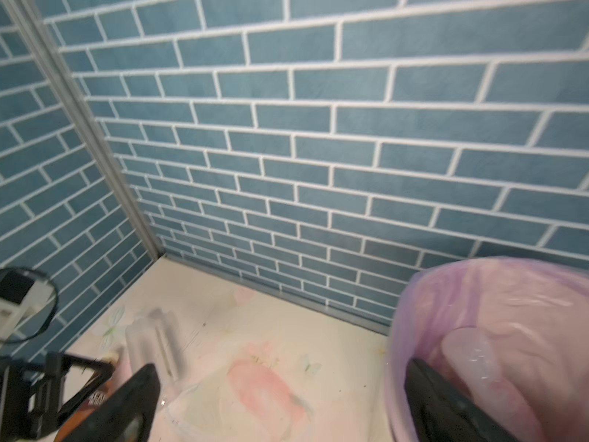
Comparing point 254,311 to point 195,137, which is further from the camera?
point 254,311

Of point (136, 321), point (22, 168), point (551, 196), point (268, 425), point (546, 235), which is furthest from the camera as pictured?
point (136, 321)

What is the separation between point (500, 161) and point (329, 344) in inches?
16.53

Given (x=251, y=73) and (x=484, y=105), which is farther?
(x=251, y=73)

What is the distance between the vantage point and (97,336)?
559mm

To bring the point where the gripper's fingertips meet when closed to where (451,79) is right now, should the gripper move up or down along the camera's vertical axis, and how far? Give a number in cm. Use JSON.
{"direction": "up", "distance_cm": 19.1}

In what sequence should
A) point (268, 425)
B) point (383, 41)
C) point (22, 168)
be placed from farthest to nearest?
point (22, 168) > point (268, 425) > point (383, 41)

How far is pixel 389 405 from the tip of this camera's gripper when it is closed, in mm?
140

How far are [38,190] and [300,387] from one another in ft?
2.182

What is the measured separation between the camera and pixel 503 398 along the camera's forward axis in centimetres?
29.9

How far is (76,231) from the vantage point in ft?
1.875

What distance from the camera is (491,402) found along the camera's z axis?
29.9cm

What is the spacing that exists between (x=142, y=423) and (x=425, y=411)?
0.094 metres

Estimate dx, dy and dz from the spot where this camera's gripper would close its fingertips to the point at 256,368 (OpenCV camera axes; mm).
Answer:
(-73, 231, 406)

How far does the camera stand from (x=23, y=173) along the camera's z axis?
461mm

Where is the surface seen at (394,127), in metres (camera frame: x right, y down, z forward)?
(0.123, -0.108, 0.324)

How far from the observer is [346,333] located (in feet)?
1.817

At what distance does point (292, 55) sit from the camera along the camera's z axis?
31.3 centimetres

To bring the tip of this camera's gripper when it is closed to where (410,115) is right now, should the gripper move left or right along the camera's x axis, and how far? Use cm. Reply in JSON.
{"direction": "right", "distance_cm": 14.2}

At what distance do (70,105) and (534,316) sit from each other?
2.764 ft

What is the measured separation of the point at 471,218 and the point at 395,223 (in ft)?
0.312

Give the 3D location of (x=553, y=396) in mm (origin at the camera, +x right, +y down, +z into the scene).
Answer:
(312, 198, 318)

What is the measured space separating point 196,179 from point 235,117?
184mm

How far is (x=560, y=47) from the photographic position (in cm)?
24.1

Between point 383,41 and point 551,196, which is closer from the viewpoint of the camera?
point 383,41

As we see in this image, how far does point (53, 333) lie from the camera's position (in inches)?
22.02

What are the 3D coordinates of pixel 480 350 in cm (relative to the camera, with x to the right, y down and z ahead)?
(22.5, 14.7, 31.6)
